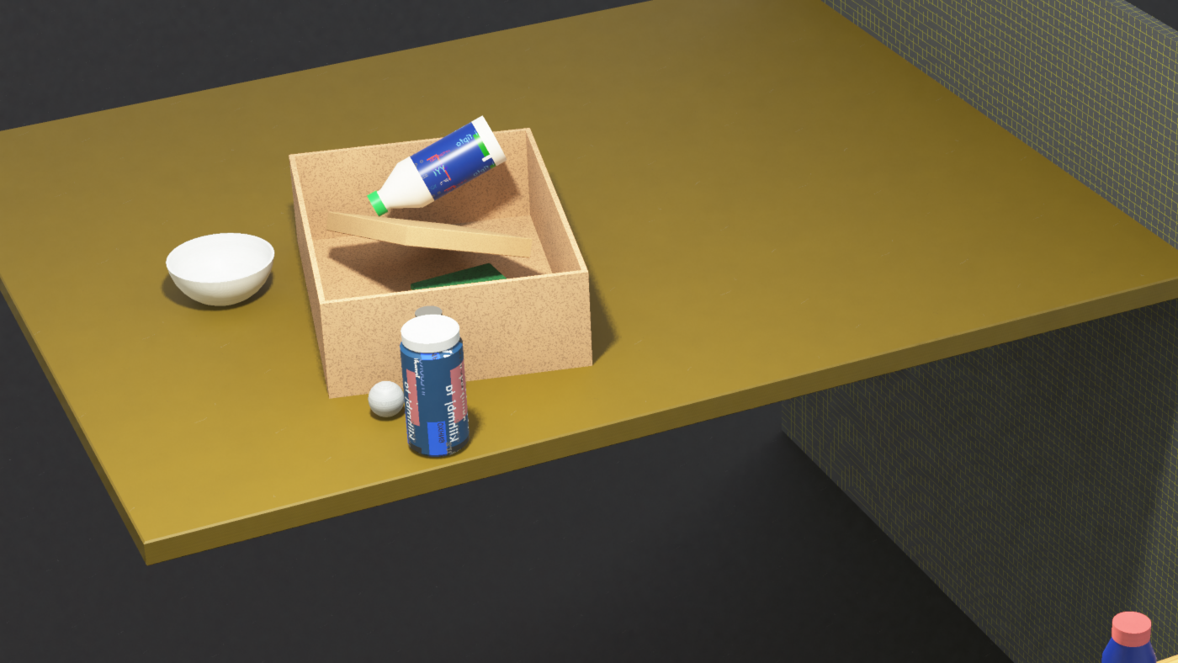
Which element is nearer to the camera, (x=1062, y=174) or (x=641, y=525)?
(x=1062, y=174)

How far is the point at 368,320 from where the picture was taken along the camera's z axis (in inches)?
116.99

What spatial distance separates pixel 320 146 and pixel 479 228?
0.348m

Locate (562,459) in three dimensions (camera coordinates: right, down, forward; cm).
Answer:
(-4.4, 21.2, 443.3)

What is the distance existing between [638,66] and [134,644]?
1149 millimetres

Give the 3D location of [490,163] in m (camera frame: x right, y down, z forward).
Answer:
(-0.119, -0.203, 3.257)

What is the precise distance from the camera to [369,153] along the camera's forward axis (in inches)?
130.27

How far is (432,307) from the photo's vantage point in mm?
2954

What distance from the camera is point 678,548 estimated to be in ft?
13.743

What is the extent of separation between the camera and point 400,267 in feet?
10.751

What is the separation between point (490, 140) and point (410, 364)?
490 millimetres

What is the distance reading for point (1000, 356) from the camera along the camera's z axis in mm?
3722

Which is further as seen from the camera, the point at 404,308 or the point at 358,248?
the point at 358,248

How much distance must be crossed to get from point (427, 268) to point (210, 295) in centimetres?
27.1

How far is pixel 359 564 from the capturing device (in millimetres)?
4182

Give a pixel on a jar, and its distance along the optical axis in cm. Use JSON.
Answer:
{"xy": [434, 385], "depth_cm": 284.0}

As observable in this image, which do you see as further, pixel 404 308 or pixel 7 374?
pixel 7 374

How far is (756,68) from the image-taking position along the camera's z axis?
377.5 centimetres

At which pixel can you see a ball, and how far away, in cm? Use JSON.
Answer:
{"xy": [386, 399], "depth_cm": 294.3}
